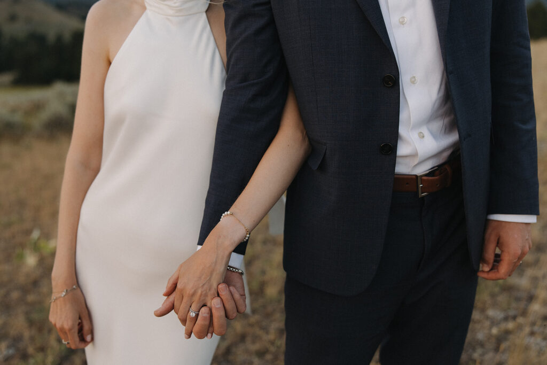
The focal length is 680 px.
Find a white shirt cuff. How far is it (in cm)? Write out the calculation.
Pixel: (514, 218)
Edges: (486, 216), (537, 219)
Span in pixels = √((537 - 486)² + (219 - 216)²) = 51 px
Physical span ≈ 9.8 cm
Depth = focal length × physical span / span in pixels = 680 × 9.8 / 51 = 130.7 cm
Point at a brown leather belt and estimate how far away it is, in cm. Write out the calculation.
Pixel: (429, 179)
Edges: (393, 189), (461, 169)
Span in pixels = √((461 - 393)² + (189 - 169)²) = 71 px
Physical span ≈ 13.1 cm
Depth = focal length × physical span / span in pixels = 680 × 13.1 / 71 = 125.5 cm
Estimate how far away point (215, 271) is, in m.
1.135
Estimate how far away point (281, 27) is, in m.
1.200
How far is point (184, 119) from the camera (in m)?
1.326
